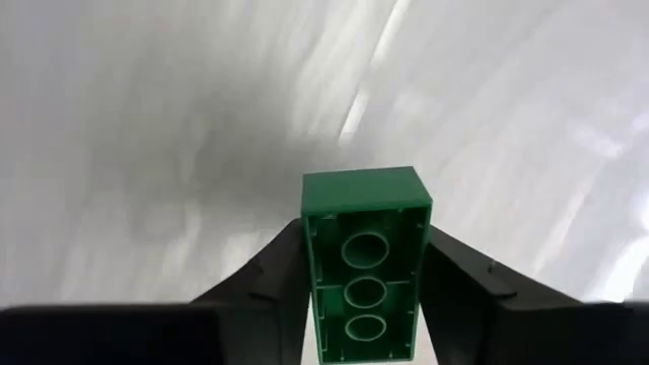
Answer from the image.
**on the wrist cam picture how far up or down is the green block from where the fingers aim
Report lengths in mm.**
up 21 millimetres

